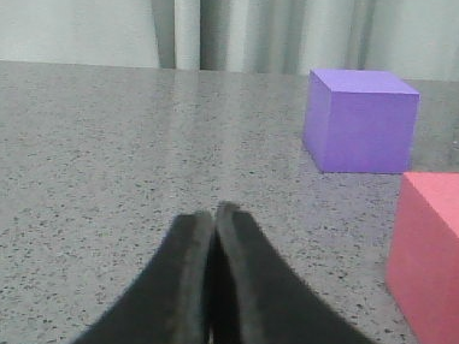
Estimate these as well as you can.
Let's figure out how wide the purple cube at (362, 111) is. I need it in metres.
0.082
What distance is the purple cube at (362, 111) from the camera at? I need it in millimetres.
399
